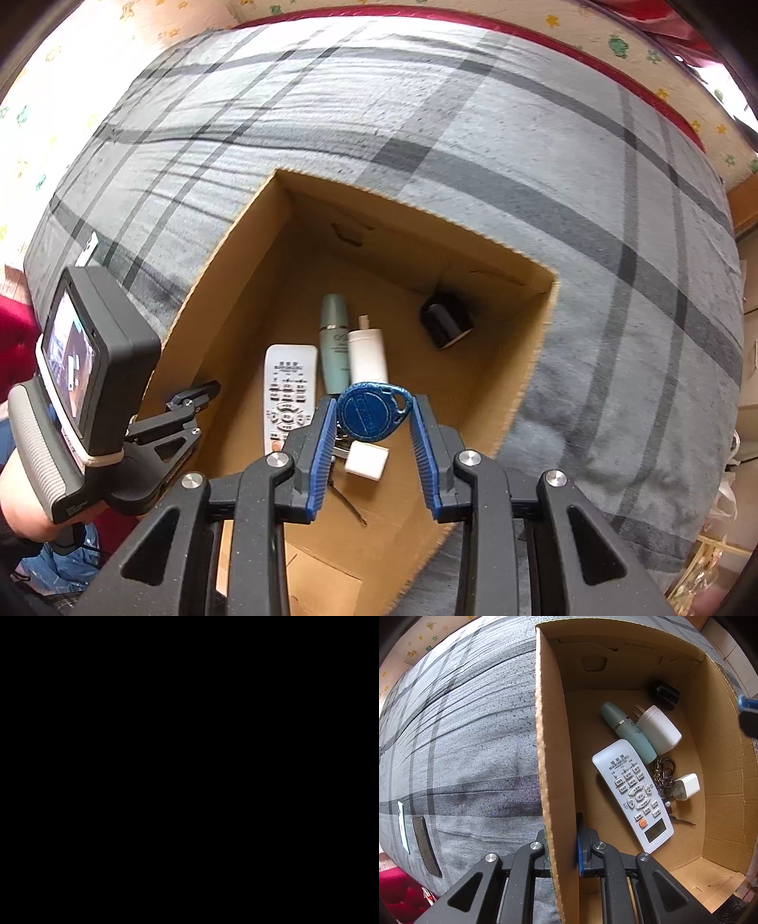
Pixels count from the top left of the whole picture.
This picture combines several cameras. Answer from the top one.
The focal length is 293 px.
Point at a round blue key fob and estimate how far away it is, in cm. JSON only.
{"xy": [371, 412], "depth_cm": 11.5}
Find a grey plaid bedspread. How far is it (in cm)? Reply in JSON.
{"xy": [474, 119], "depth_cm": 31.3}
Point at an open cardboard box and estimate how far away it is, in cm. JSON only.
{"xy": [231, 237], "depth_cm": 18.5}
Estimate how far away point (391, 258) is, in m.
0.24
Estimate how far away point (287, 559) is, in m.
0.19
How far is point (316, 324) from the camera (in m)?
0.27
